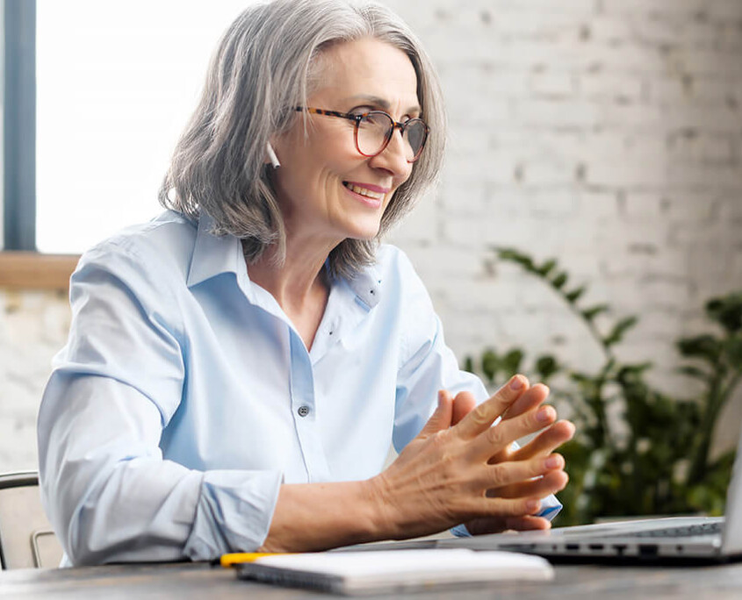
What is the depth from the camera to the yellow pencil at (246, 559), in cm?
109.7
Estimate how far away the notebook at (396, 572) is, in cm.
98.7
